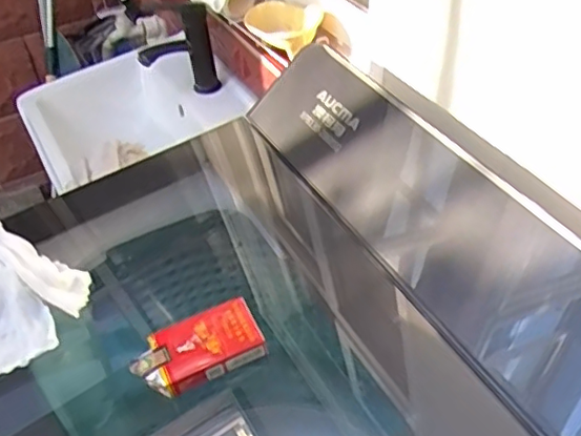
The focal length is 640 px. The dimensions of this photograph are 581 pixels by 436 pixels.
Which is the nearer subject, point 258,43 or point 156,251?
point 156,251

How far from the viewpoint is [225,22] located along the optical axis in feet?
3.43

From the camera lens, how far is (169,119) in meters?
1.16

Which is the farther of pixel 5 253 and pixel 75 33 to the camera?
pixel 75 33

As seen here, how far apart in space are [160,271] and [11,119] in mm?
1280

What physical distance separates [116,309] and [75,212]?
18.2cm

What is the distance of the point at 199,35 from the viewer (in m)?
1.08

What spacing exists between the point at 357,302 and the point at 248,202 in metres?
0.52

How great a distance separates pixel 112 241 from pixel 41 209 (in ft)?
0.28

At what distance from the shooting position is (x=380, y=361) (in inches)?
79.12

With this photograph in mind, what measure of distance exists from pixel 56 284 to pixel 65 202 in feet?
0.45

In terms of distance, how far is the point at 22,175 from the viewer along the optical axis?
6.907 ft

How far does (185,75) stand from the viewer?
1103 mm

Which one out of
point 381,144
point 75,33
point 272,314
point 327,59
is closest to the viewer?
point 381,144

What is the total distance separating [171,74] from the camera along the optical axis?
3.576 ft

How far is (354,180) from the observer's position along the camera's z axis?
649mm

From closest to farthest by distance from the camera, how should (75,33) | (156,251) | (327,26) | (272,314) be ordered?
(156,251) < (327,26) < (75,33) < (272,314)

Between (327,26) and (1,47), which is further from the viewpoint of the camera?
(1,47)

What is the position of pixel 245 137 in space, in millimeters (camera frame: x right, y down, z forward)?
(-129, -231, 1853)

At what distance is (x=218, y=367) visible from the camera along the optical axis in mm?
518

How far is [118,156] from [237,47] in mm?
283

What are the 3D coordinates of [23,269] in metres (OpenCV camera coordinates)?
(-0.257, 0.050, 0.622)

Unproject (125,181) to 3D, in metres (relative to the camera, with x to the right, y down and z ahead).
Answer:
(-0.191, -0.043, 0.751)
